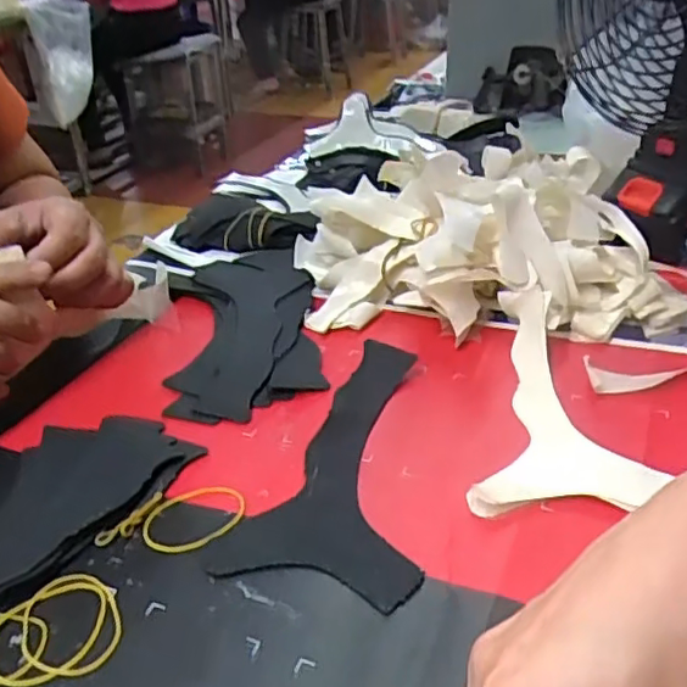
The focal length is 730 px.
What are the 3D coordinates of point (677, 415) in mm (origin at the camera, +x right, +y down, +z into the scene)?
(188, 41, 412)

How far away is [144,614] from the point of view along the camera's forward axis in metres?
0.31

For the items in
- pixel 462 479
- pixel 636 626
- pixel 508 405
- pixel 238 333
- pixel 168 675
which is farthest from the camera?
pixel 238 333

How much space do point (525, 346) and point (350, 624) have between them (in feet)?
0.73

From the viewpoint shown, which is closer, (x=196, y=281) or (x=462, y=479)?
(x=462, y=479)

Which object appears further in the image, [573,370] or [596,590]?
[573,370]

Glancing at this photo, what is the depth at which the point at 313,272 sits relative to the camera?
560 millimetres

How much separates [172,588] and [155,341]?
0.22 meters

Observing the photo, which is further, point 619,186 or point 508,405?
point 619,186

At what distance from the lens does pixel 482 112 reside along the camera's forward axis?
3.003 feet

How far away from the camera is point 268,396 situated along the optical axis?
0.44 m

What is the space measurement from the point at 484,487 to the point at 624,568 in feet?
0.49

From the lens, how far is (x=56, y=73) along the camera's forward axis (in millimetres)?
2559

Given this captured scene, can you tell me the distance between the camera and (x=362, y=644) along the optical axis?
29.4 centimetres

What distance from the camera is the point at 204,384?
0.45 metres

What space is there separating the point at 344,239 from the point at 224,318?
0.352 ft

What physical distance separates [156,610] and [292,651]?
6.3 centimetres

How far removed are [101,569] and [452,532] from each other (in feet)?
0.53

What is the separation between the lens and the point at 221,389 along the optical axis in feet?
1.47

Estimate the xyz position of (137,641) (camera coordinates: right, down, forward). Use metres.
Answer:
(-0.084, 0.121, 0.298)

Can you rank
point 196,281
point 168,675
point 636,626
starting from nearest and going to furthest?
point 636,626 < point 168,675 < point 196,281

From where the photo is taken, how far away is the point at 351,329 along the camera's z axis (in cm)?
50.6

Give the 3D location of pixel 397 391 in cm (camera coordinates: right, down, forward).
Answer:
(3.2, 2.9, 43.7)
